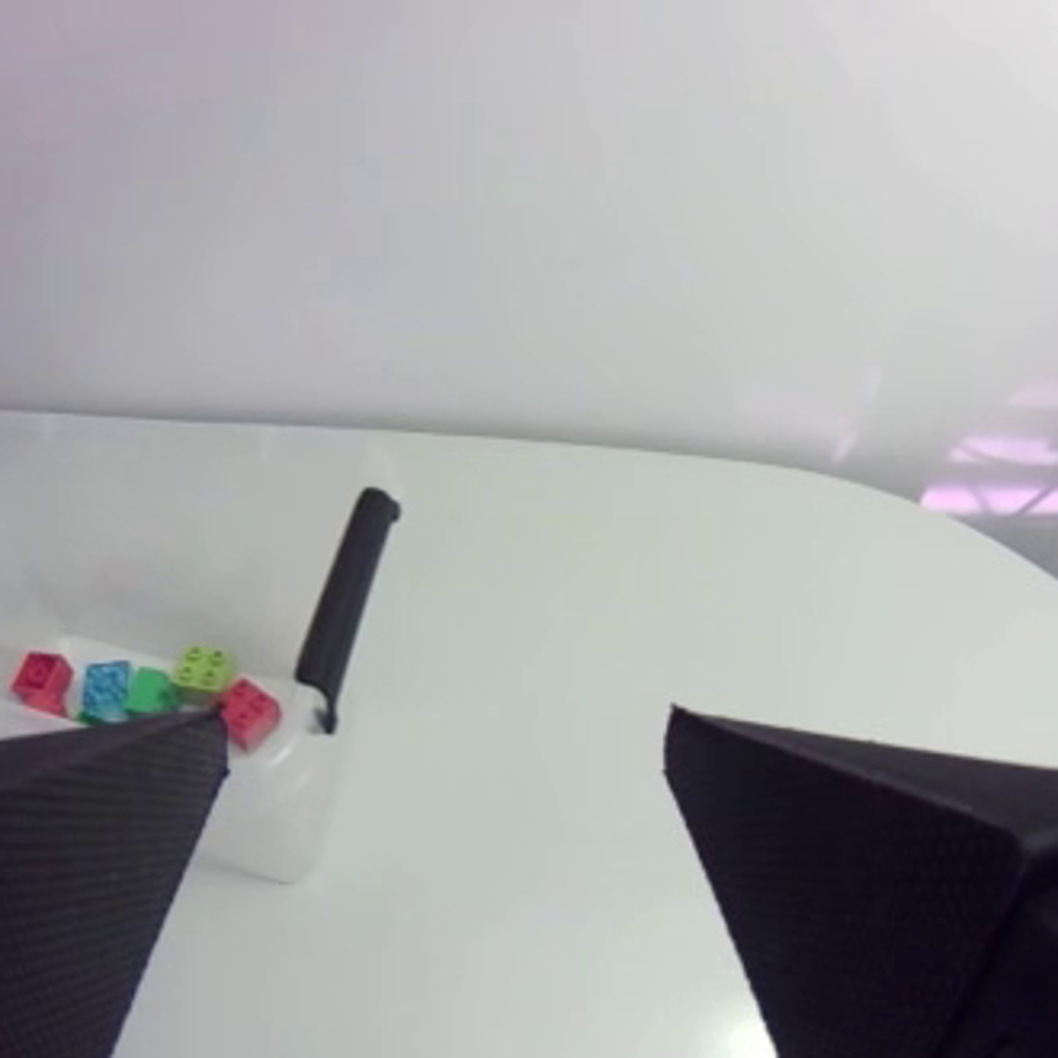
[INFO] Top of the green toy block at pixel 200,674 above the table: 26 millimeters
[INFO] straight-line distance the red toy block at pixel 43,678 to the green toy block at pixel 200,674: 112 millimeters
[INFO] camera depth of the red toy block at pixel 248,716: 412 millimeters
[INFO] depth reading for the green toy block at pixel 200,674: 434 millimeters
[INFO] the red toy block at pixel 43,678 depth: 421 millimeters
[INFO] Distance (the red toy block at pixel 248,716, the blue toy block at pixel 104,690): 102 millimeters
